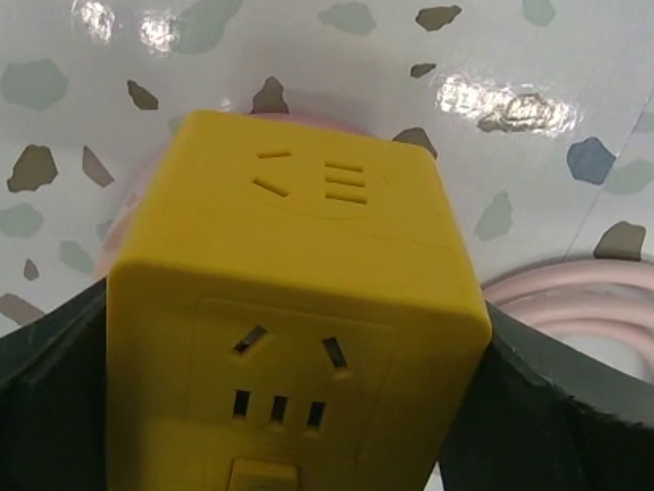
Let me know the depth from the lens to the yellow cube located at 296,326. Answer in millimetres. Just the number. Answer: 96
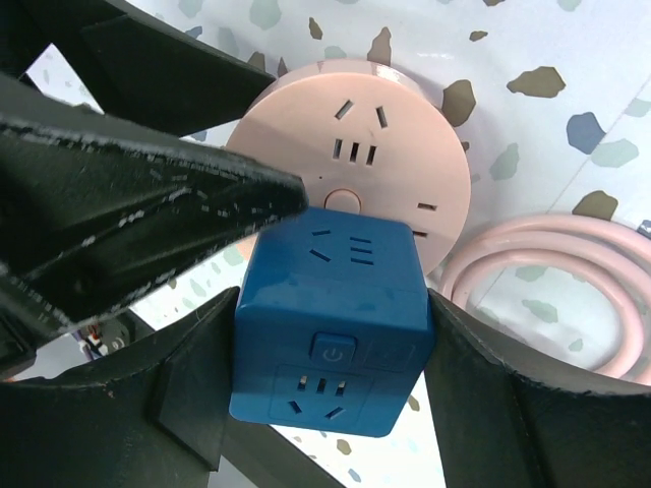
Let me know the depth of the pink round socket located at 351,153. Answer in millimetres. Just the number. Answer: 147
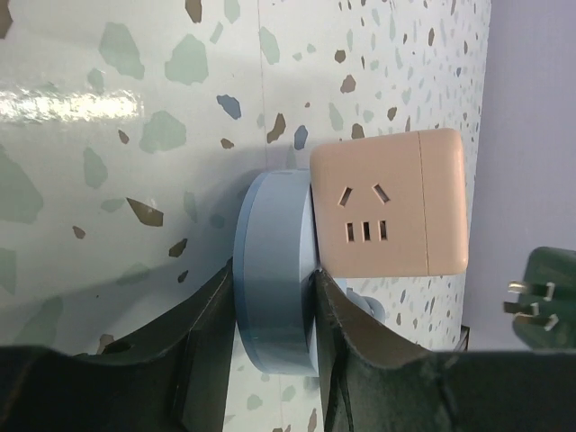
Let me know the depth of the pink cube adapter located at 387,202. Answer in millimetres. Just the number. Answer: 134
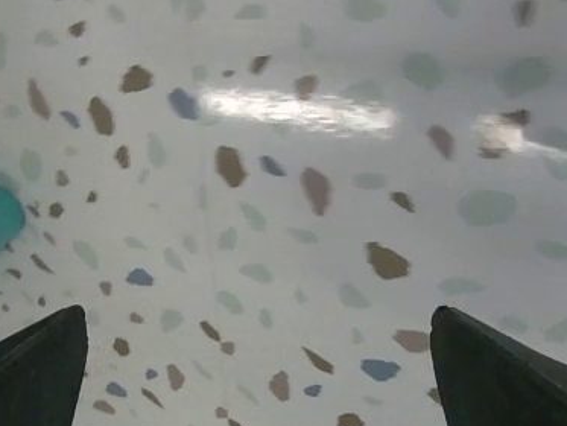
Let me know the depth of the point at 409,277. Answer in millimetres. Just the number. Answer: 243
